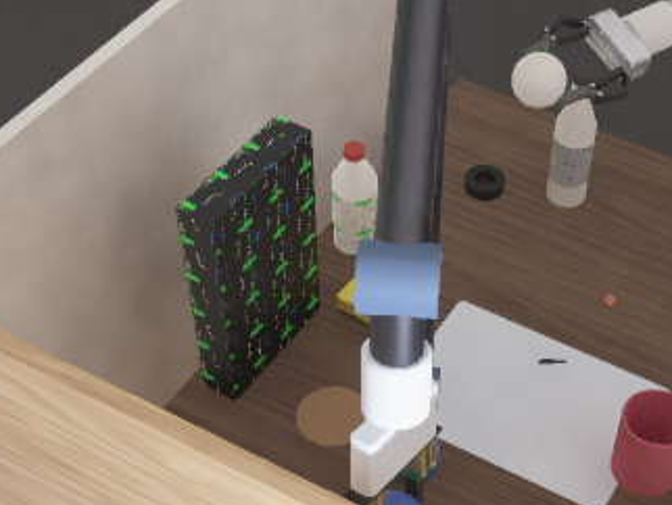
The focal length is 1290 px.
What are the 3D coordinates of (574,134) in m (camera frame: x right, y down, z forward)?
(0.346, -0.171, 1.865)

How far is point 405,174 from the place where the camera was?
0.992 m

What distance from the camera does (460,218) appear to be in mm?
1950

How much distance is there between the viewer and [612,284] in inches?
72.66

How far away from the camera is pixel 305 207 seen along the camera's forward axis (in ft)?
5.461

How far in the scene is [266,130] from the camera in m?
1.598

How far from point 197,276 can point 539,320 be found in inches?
20.12

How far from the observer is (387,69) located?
2189 millimetres

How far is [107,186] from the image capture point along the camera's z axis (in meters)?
1.608

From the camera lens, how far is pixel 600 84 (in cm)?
158.6

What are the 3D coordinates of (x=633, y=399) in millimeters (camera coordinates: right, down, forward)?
(368, 181, 1570)

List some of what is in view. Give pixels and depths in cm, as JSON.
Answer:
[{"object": "bottle", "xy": [572, 147], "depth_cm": 188.0}]
